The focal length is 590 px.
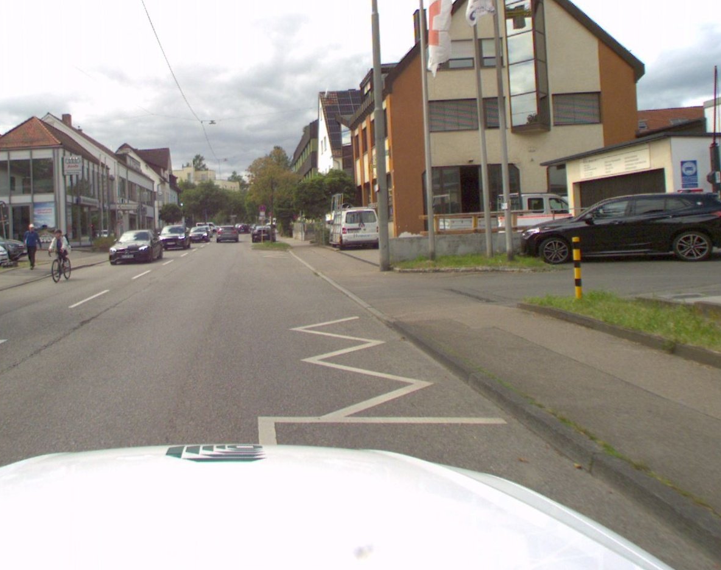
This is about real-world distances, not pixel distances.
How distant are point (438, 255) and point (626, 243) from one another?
435 cm

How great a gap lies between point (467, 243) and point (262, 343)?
11.7 m

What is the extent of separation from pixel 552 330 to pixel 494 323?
0.77 metres

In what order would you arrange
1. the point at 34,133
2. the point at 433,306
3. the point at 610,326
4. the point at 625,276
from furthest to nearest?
the point at 34,133 > the point at 625,276 > the point at 433,306 > the point at 610,326

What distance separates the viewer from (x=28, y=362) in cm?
613

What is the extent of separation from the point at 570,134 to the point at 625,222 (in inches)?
615

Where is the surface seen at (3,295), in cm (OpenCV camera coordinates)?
(-865, 37, 1288)

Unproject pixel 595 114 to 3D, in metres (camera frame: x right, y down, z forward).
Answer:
(10.22, -7.84, 30.09)

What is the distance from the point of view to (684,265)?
47.3 feet

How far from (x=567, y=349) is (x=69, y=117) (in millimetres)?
56190

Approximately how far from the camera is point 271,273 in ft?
60.1

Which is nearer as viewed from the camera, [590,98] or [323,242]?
[590,98]

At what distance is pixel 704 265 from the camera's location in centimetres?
1414

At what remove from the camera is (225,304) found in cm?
1090

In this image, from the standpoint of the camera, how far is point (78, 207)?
37041 mm

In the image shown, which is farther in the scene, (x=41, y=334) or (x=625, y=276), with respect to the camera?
(x=625, y=276)

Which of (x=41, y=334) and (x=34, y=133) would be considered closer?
(x=41, y=334)

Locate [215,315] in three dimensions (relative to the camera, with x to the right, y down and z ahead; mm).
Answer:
(-2426, 522, 9593)

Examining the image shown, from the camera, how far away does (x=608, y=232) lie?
51.8 feet

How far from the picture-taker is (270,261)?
23751 millimetres

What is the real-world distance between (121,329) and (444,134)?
22.9m

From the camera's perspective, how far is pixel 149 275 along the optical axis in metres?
17.0

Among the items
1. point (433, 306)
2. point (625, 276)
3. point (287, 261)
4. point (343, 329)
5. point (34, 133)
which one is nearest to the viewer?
point (343, 329)
